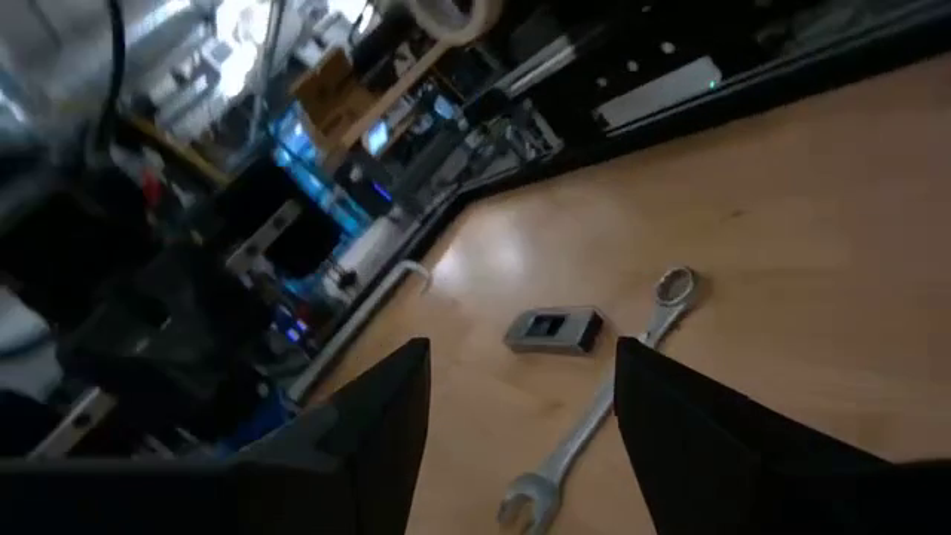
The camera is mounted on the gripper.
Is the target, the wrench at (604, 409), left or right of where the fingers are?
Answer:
Right.
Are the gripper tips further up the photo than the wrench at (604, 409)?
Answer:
Yes.
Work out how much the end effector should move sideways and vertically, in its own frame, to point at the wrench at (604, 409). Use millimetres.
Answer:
45 millimetres right and 77 millimetres down.
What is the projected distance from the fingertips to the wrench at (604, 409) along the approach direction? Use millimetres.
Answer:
82 millimetres.
